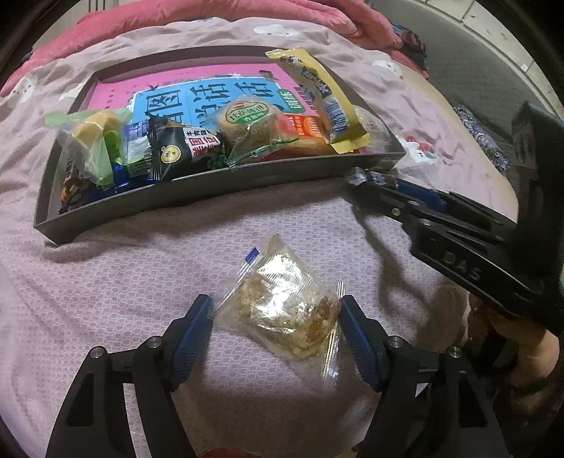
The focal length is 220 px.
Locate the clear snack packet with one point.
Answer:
[286, 310]

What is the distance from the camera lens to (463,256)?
0.07 meters

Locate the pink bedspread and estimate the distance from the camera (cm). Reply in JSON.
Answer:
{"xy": [123, 282], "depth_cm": 10.0}

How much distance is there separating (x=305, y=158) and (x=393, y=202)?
2.50 inches

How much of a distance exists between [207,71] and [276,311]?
27.5 cm

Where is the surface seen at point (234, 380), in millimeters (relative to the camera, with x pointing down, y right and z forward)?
(74, -23, 97)

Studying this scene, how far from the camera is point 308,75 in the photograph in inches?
5.26

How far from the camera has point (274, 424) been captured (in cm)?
9.0

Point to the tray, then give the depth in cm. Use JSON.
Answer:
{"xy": [176, 197], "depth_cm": 11.2}

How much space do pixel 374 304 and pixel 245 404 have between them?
103mm

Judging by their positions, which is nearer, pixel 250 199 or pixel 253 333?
pixel 253 333

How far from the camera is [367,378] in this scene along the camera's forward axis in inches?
2.45

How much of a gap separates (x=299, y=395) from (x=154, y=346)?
82 millimetres

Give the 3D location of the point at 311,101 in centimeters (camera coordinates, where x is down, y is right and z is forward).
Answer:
(-11.4, 2.8, 15.0)

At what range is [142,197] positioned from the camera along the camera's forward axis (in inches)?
3.86

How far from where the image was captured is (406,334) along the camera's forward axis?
0.13m

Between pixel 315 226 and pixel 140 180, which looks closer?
pixel 140 180

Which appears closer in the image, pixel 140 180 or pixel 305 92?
pixel 140 180

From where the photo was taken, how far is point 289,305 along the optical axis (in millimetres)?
102

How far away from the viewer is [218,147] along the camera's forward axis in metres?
0.11
